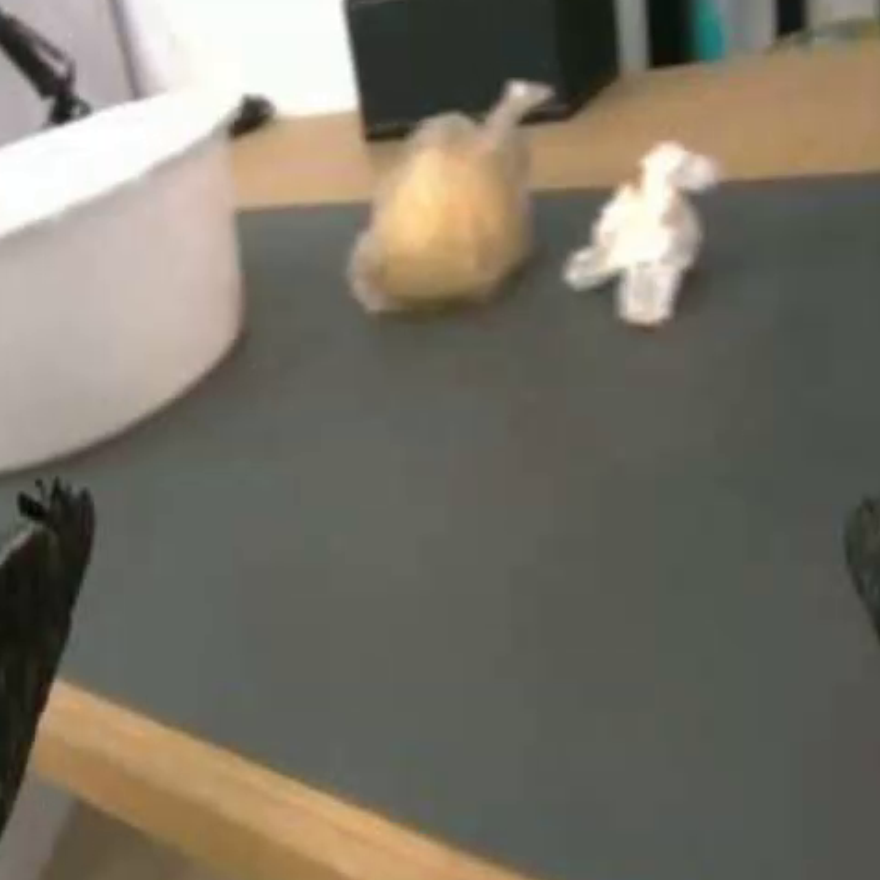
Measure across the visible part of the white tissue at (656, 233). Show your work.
Physical size ≈ 4.4 cm
Endpoints: (610, 203), (695, 258)
Size in the image = sqrt((695 - 610)^2 + (258 - 203)^2) = 101 px
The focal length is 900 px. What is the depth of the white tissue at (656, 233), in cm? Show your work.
Distance = focal length * physical size / size in the image = 900 * 4.4 / 101 = 39.2 cm
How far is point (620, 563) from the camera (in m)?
0.29
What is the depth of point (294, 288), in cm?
54.6
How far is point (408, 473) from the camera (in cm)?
35.4
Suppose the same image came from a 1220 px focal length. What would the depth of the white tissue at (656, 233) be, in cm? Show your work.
Distance = focal length * physical size / size in the image = 1220 * 4.4 / 101 = 53.1 cm
